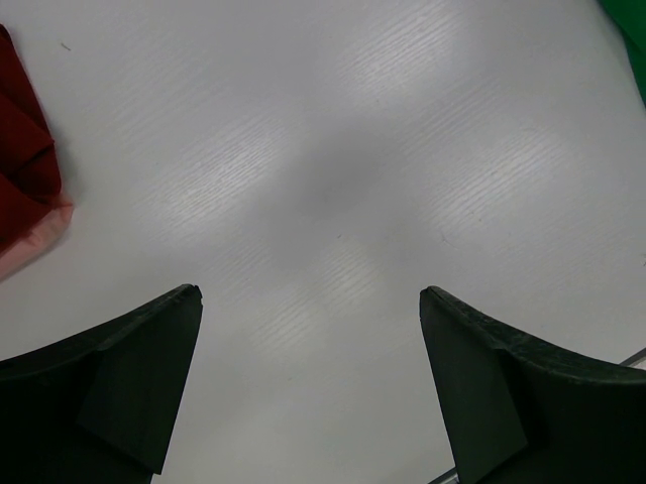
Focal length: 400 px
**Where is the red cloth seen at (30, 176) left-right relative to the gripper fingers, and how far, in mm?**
185 mm left.

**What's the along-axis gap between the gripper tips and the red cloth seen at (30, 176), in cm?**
11.4 cm.

